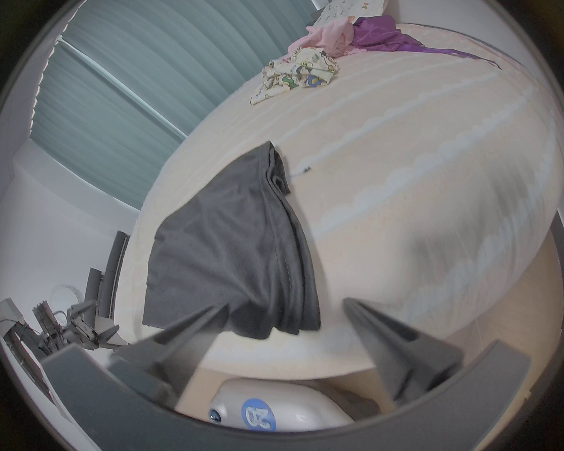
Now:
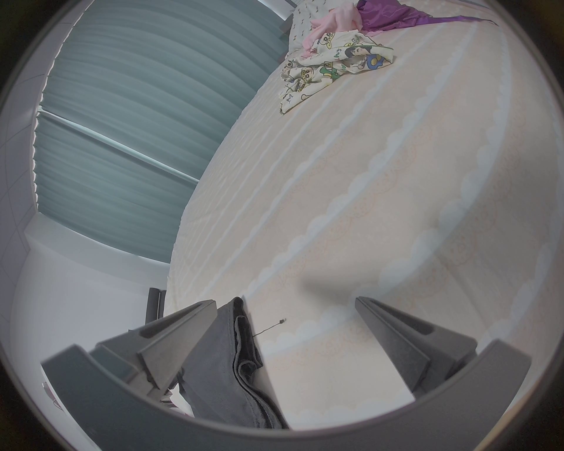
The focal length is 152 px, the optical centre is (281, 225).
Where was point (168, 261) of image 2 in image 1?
[140, 207]
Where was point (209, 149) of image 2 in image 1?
[205, 109]
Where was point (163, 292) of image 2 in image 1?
[128, 237]
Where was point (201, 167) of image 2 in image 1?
[193, 125]
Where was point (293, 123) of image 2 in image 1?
[250, 116]
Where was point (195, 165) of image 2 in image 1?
[188, 121]
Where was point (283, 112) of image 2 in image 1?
[252, 103]
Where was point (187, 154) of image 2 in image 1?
[183, 109]
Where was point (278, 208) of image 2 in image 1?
[211, 174]
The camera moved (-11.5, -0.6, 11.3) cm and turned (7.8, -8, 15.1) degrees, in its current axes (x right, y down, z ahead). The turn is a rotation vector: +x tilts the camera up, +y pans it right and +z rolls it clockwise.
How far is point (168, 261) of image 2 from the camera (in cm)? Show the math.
In image 1: (140, 207)
Lens distortion: too large to triangulate
Depth ~ 203.5 cm
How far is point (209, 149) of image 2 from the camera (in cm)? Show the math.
In image 1: (205, 109)
Lens distortion: too large to triangulate
Depth ~ 131.0 cm
